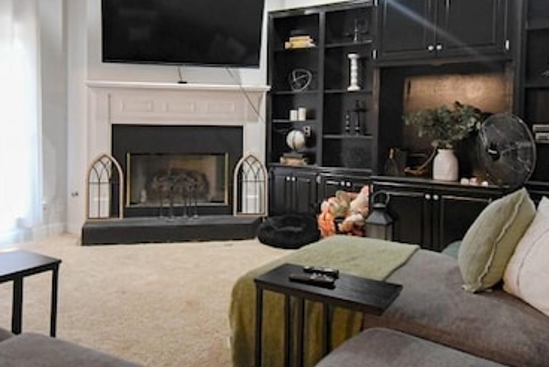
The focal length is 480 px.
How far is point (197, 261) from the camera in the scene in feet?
13.4

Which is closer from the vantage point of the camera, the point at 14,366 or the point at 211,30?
the point at 14,366

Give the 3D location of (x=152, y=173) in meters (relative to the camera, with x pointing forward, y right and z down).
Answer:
(5.05, -1.30, -0.11)

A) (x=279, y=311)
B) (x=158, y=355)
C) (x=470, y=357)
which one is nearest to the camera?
(x=470, y=357)

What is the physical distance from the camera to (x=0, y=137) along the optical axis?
13.8 ft

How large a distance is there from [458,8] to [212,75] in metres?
2.46

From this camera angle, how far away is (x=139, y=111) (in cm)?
477

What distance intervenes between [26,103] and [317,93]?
292 cm

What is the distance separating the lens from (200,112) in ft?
16.3

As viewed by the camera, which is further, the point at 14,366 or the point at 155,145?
the point at 155,145

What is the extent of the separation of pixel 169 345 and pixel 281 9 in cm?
385

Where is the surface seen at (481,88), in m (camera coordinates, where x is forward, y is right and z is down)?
(4.43, 1.84, -0.87)

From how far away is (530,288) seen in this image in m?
1.96

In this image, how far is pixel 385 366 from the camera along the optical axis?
1.52 m

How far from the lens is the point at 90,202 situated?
4.75 meters

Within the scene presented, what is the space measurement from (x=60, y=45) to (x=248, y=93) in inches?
80.0

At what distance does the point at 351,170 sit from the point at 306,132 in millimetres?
733

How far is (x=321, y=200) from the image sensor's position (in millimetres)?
5015

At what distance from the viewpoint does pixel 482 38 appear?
13.1ft

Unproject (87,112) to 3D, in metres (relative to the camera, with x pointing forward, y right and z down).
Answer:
(4.66, -1.89, -0.71)

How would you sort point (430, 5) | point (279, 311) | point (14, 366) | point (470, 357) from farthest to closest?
point (430, 5), point (279, 311), point (470, 357), point (14, 366)

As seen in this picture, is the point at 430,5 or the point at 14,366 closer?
the point at 14,366

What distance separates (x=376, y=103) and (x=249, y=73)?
1435 mm
